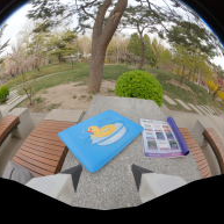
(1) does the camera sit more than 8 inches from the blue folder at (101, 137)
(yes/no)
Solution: yes
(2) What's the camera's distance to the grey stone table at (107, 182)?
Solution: 10.1 inches
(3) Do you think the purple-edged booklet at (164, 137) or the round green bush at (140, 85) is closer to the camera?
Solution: the purple-edged booklet
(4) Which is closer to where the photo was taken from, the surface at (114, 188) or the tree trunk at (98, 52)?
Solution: the surface at (114, 188)
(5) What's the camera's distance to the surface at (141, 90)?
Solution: 65.5 inches
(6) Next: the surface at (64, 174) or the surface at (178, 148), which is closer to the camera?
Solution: the surface at (64, 174)
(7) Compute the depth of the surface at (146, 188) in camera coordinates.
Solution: 2.8 inches
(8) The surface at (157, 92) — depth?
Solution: 67.8 inches
